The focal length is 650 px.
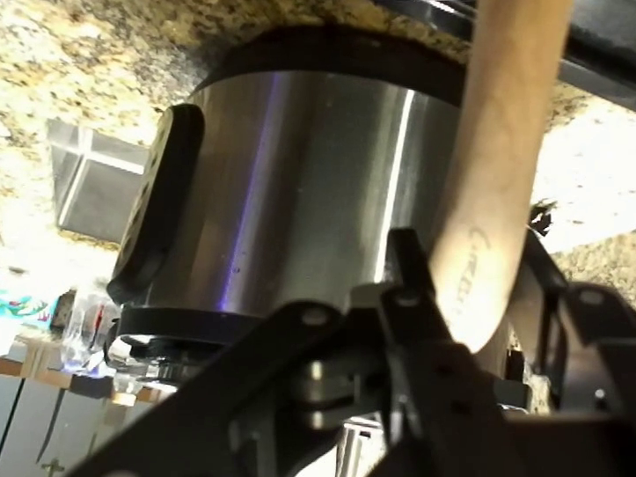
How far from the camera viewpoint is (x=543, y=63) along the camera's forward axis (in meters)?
0.126

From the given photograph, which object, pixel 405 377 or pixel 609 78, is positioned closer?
pixel 405 377

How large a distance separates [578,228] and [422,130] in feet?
1.025

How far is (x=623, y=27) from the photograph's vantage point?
0.245 m

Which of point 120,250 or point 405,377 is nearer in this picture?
point 405,377

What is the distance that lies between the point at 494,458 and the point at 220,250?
259 mm

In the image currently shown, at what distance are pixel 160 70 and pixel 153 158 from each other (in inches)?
4.48

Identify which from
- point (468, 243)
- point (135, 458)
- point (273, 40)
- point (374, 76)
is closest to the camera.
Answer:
point (135, 458)

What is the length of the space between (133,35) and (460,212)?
0.346m

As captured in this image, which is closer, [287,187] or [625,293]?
[287,187]

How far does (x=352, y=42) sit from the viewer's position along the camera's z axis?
358 millimetres

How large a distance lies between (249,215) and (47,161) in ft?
1.531

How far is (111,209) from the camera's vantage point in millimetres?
1117

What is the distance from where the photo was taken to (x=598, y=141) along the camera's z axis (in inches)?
17.04

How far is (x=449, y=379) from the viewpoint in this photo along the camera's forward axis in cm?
9.5

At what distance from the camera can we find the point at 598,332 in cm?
11.5

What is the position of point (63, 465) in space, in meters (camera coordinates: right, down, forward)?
(-1.806, 1.612, 4.777)

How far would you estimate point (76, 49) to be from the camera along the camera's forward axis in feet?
1.506

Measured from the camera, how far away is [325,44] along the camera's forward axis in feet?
1.175

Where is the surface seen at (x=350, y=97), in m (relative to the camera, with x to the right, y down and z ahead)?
(0.017, -0.074, 0.336)

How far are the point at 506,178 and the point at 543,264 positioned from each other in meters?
0.024

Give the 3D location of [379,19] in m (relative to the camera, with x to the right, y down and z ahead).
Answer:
(0.035, -0.123, 0.356)

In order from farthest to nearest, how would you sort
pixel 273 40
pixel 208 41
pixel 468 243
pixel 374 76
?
pixel 208 41, pixel 273 40, pixel 374 76, pixel 468 243
